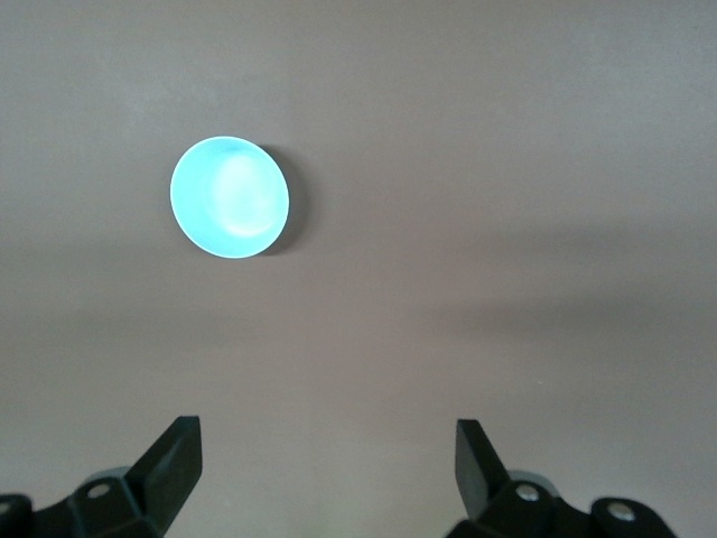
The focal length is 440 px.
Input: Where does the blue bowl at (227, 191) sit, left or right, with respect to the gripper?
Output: The answer is left.
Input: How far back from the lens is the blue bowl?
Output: Looks like 461 mm.
